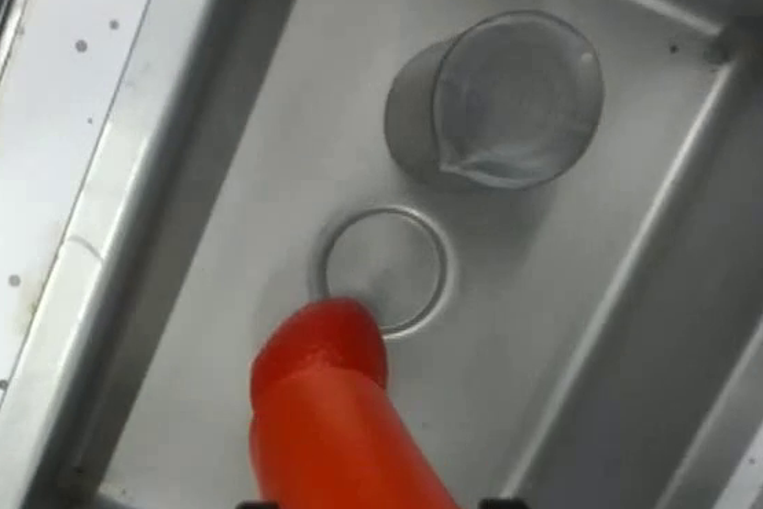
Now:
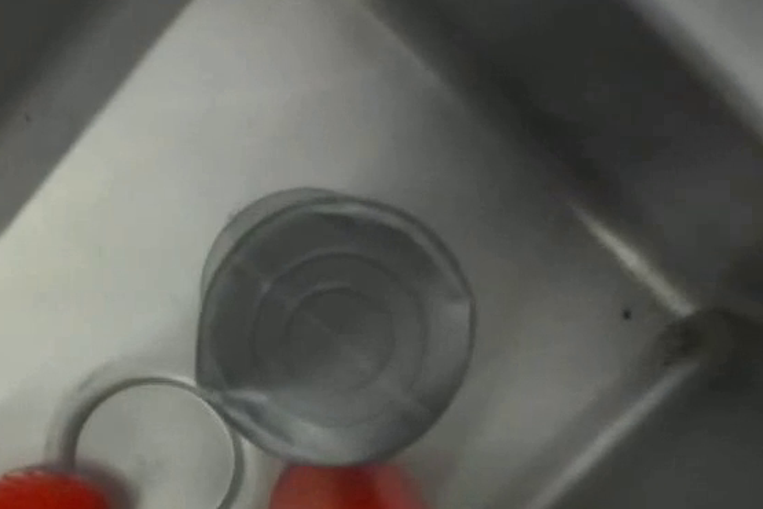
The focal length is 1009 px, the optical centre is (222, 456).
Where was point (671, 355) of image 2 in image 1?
[715, 64]
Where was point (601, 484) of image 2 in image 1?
[699, 170]
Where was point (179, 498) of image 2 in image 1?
[407, 291]
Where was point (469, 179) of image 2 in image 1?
out of view
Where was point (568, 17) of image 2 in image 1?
out of view
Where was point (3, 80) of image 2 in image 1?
[221, 41]
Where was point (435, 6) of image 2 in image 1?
out of view
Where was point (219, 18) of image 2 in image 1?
out of view
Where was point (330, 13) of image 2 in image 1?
out of view
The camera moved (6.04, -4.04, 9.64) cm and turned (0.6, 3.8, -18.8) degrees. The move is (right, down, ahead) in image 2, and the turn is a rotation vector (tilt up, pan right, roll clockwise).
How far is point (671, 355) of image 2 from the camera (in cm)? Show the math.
In image 1: (715, 64)
Lens distortion: small
Without the rotation = (715, 64) rotated by (-0.6, -3.8, 18.8) degrees = (728, 251)
Disparity in y = 251 - 355 = -104 px
Pixels from centre = 251 - 456 = -205 px
Depth = (focal length * move down - pixels from centre * move ahead) / disparity = (1009 * (-4.04) - (-205) * 9.64) / (-104) = (-4076.36 - (-1976.2)) / (-104) = -2100.16 / (-104) = 20.2 cm
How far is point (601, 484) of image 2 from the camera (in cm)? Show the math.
In image 1: (699, 170)
Lens distortion: small
Without the rotation = (699, 170) rotated by (-0.6, -3.8, 18.8) degrees = (682, 342)
Disparity in y = 342 - 484 = -142 px
Pixels from centre = 342 - 456 = -114 px
Depth = (focal length * move down - pixels from centre * move ahead) / disparity = (1009 * (-4.04) - (-114) * 9.64) / (-142) = (-4076.36 - (-1098.96)) / (-142) = -2977.4 / (-142) = 21.0 cm
